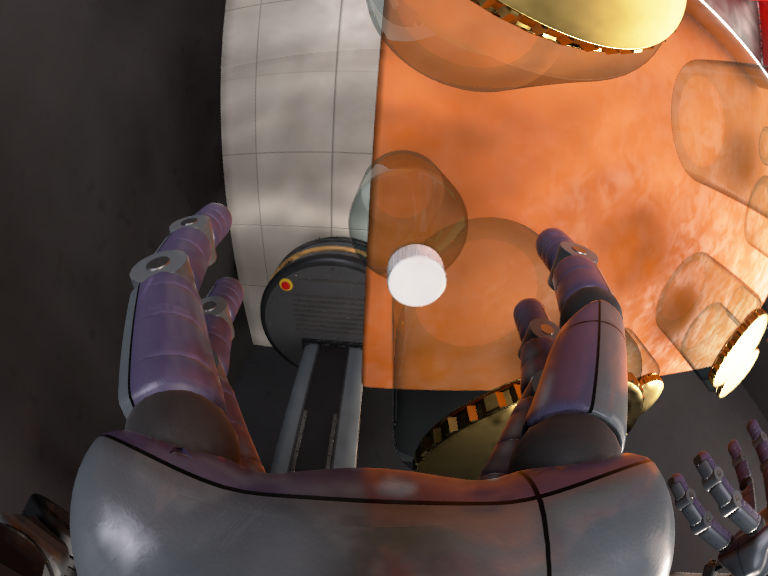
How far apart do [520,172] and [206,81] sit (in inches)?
41.75

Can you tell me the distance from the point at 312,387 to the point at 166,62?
44.11 inches

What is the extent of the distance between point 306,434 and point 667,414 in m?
1.969

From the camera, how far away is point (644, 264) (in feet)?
1.300

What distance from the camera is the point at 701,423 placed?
101.5cm

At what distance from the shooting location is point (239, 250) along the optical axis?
4.028 feet

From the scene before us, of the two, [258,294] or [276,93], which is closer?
[276,93]

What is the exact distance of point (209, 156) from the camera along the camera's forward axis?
2.993 feet

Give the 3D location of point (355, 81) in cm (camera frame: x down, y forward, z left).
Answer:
(-70.8, 87.5, 9.8)

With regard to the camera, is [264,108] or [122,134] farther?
[264,108]

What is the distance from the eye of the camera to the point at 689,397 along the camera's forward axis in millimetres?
1207

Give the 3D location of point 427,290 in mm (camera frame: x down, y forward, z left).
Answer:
(1, 173, -25)

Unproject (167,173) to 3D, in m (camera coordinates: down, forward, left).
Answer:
(-0.339, 0.698, 0.641)

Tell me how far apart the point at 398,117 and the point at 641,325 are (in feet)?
1.989

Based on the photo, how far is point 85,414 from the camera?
408 millimetres

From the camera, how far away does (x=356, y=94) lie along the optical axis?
90.1 cm

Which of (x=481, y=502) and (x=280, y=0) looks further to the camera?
(x=280, y=0)

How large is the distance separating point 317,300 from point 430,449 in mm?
885

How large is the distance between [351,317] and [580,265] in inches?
39.52

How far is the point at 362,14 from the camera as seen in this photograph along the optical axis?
0.737 metres

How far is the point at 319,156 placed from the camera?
1.022m

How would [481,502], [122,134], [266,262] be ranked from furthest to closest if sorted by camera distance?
[266,262], [122,134], [481,502]

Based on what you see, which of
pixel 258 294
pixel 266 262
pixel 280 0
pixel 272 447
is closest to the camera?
pixel 280 0
